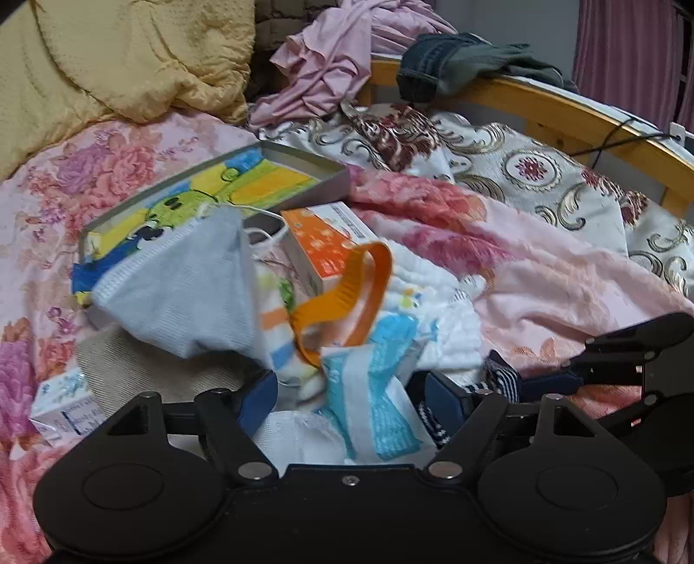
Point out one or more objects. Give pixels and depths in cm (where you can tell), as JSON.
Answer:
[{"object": "blue-and-white pack", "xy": [373, 402], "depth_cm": 16.4}, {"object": "orange-white box", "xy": [324, 246], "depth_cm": 29.6}, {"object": "grey face mask", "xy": [181, 287], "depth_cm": 13.8}, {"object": "yellow quilt", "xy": [109, 65]}, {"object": "orange strap", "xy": [348, 295], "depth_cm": 23.3}, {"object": "cartoon lid", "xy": [209, 194], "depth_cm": 44.9}]

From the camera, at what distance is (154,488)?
4.7 centimetres

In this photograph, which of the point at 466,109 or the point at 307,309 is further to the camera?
the point at 466,109

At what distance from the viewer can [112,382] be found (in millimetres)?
136

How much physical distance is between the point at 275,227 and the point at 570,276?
1.003 feet

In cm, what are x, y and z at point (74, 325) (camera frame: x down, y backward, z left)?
(2.8, -26.3, 30.8)

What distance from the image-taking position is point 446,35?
449 millimetres

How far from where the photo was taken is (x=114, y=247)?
372mm

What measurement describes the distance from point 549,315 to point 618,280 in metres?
0.131

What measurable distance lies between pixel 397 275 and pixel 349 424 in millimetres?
133

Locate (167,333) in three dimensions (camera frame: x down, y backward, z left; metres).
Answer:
(0.015, -0.126, 0.081)

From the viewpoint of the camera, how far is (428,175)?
41.2 cm

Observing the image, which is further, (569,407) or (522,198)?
(522,198)

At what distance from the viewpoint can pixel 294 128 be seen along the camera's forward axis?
0.574m

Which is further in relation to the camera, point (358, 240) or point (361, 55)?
point (361, 55)

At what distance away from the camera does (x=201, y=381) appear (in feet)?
0.488

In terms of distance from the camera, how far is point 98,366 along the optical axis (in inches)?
5.37

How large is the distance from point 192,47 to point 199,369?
2.957ft
